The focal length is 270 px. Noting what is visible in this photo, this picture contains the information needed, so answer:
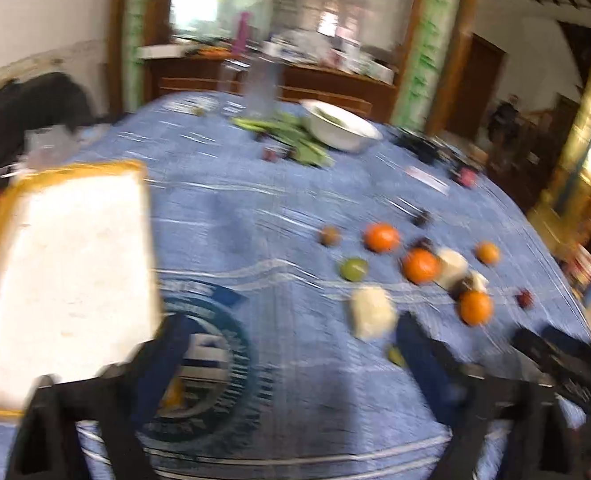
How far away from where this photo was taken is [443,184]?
1.583ft

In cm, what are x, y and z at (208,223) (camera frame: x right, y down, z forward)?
(-9.3, -1.7, 28.2)

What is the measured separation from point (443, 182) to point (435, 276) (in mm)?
322

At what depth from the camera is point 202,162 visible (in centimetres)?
37.0

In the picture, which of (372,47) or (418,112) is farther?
(418,112)

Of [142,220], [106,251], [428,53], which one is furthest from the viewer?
[428,53]

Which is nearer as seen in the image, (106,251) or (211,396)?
(211,396)

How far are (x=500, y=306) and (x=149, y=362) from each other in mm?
350

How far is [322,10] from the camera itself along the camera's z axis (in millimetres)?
966

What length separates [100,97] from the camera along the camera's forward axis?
3.803ft

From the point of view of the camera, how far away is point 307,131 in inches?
19.51

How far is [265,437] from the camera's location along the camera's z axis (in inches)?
5.41

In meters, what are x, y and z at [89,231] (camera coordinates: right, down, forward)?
(-0.224, -0.009, 0.235)

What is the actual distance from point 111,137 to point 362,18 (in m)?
1.28

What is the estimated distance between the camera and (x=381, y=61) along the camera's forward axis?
108.5cm

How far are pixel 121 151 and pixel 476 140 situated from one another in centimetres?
527.4

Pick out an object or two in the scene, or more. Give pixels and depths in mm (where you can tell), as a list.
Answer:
- dark chair [6,124]
- white bowl [339,124]
- yellow-rimmed white tray [64,280]: 185 mm

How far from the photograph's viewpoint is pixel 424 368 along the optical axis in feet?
0.27
